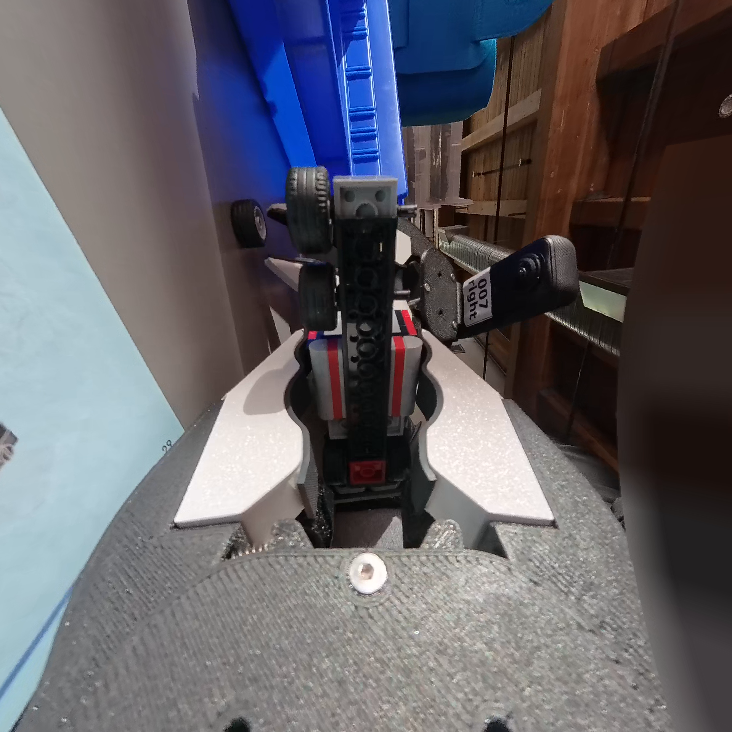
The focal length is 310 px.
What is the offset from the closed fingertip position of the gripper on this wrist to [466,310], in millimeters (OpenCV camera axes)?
(82, -29, 99)

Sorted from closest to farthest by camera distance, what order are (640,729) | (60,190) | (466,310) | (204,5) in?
1. (640,729)
2. (60,190)
3. (204,5)
4. (466,310)

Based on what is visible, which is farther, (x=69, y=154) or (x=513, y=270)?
(x=513, y=270)

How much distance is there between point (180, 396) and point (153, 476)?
27 mm

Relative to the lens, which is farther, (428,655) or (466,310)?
(466,310)

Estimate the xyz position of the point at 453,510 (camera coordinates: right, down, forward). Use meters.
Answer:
(0.019, 0.032, 0.068)

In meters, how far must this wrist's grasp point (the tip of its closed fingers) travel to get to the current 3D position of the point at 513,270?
0.124

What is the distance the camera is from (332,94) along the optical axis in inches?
7.24

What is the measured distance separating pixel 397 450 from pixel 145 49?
158 mm

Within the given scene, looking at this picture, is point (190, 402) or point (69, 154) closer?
point (69, 154)

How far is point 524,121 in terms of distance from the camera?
4.240 m

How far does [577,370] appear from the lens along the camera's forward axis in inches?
156.82

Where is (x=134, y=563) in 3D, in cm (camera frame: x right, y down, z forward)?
(-4.2, 3.5, 5.5)

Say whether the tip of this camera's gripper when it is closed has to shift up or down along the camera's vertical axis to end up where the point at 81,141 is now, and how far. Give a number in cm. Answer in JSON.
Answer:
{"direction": "up", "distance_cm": 3.2}

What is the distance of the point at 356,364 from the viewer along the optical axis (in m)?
0.102

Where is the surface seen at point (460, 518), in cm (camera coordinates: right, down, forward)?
(2.0, 3.3, 6.6)

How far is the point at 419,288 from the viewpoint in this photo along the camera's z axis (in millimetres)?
223

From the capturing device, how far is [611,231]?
10.316 feet

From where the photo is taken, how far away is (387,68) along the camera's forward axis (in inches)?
12.24

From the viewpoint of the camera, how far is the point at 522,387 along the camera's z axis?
14.743ft

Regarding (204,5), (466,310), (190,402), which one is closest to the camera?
(190,402)

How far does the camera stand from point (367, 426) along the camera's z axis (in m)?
0.115

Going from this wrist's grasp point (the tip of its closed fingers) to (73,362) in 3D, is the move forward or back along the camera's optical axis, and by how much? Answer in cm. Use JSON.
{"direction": "back", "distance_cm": 9.3}

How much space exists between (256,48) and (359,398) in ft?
0.670

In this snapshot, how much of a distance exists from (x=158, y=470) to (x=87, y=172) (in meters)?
0.067

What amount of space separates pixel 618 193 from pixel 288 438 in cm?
433.3

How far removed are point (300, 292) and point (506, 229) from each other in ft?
19.134
